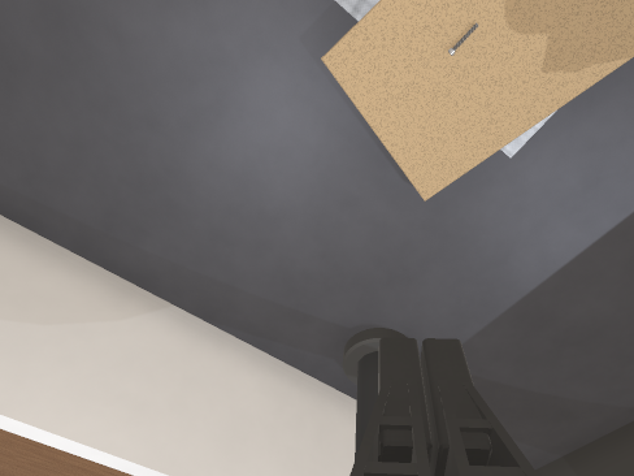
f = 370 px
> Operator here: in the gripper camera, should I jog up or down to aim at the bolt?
up
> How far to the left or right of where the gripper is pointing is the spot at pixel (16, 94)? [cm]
left by 30.9
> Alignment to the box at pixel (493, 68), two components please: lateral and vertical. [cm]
right by 7.2; up by 5.3
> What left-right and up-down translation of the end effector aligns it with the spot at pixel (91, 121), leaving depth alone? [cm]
left by 25.4; up by 1.3
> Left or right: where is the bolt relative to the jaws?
right
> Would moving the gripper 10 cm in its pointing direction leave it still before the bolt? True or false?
True.
